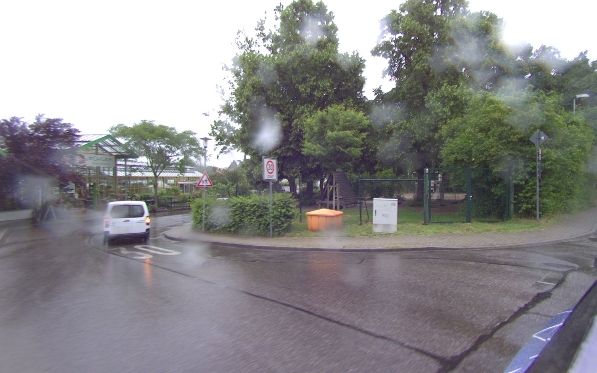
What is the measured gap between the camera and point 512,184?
463 inches

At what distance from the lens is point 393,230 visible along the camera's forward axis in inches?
407

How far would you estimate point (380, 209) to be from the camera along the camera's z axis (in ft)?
34.4

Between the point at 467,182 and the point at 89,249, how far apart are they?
15.9m

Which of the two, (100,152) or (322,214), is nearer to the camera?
(322,214)

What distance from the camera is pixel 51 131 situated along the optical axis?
20.5 m

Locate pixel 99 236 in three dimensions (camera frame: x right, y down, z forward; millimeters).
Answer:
(-9457, 2508, 14925)

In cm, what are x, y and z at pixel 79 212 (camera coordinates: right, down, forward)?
(-1778, 235, 2551)

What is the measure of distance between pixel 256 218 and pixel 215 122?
19.1 meters

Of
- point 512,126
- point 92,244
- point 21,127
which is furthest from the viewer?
point 21,127

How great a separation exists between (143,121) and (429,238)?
28085 millimetres

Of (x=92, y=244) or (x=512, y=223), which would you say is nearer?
(x=512, y=223)

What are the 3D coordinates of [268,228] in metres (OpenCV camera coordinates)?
(-1.09, 1.82, 12.76)

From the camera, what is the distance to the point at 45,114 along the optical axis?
2031cm

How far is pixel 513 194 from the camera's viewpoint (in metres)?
11.6

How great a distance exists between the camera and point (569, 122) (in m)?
12.5

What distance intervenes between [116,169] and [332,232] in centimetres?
3152

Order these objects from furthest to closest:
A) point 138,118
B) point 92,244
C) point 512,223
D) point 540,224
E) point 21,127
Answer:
1. point 138,118
2. point 21,127
3. point 92,244
4. point 512,223
5. point 540,224

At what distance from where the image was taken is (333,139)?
14696 millimetres

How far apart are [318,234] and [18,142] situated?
68.1 ft

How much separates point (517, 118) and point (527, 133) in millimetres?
811

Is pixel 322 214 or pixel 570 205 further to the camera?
pixel 570 205

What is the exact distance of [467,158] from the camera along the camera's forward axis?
13.0 meters
